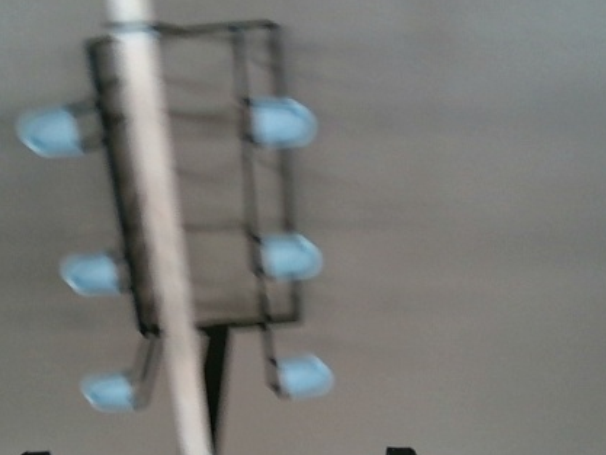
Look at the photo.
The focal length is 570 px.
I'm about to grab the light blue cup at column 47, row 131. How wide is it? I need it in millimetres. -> 28 mm
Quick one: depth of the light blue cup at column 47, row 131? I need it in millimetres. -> 258 mm
